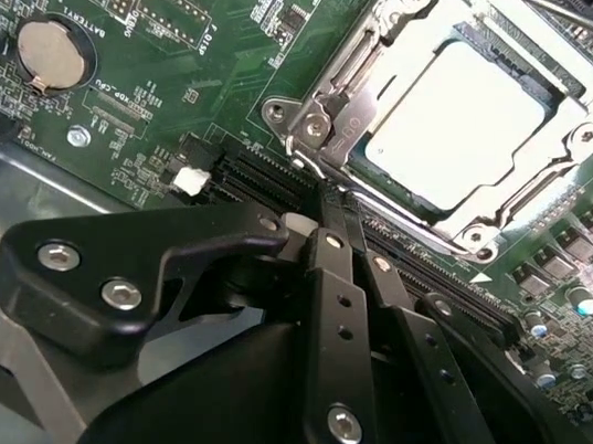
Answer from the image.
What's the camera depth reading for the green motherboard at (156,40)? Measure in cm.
Estimated at 13.4 centimeters.

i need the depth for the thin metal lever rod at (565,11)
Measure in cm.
The camera is 12.0 centimeters from the thin metal lever rod at (565,11).

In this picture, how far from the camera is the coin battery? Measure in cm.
Looks like 13.2 centimeters.

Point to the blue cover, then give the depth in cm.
I can't see the blue cover here.

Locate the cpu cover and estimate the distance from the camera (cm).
(350,123), 13.5 centimeters

